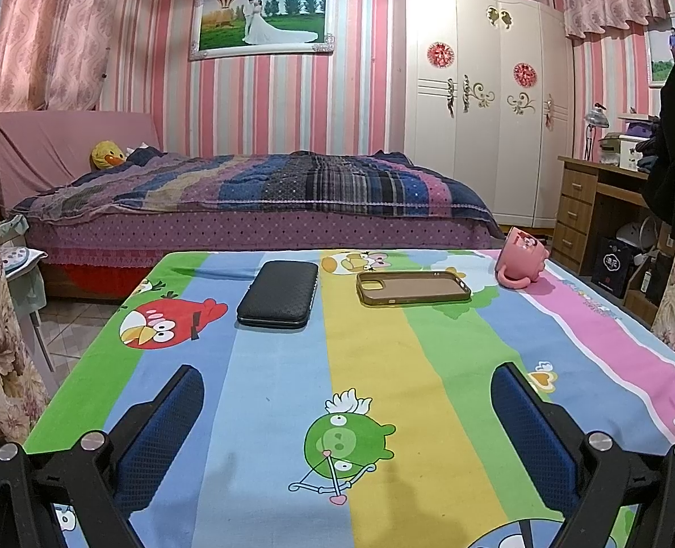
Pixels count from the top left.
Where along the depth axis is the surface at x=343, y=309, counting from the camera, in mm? 420
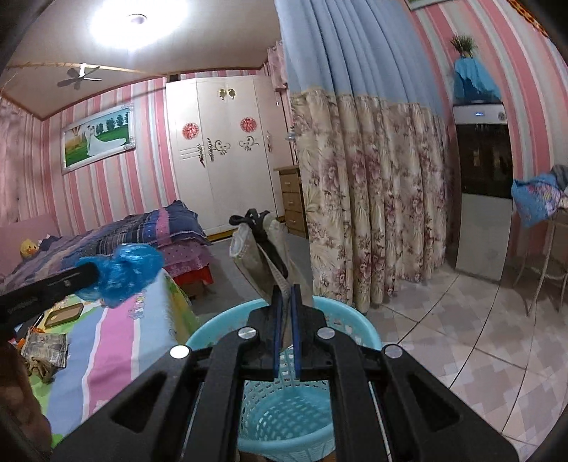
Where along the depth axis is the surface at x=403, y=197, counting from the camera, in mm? 891
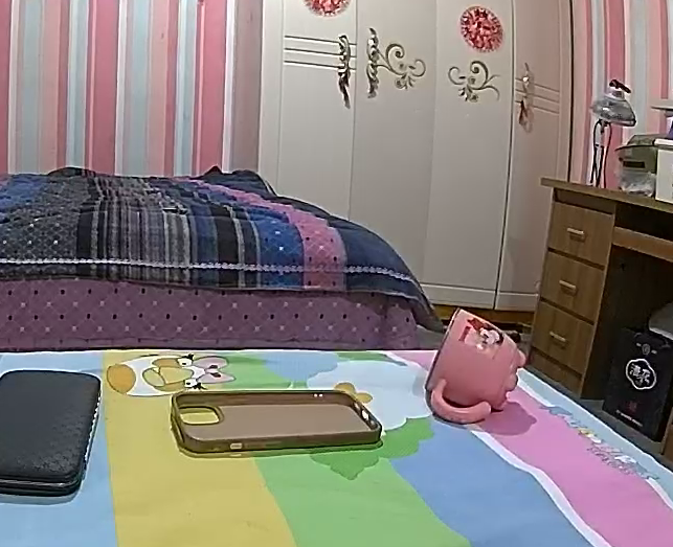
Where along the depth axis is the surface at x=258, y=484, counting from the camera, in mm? 382
